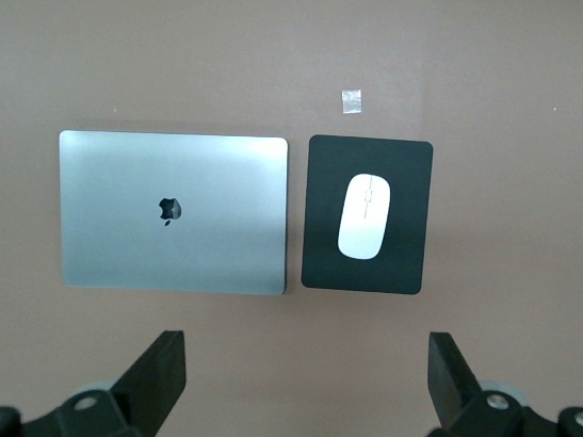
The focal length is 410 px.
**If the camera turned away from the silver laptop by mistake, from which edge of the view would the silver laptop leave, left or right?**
Left

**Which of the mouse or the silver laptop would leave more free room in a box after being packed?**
The mouse

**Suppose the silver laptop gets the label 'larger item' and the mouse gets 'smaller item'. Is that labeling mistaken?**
No

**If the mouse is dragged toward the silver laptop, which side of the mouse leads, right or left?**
Left

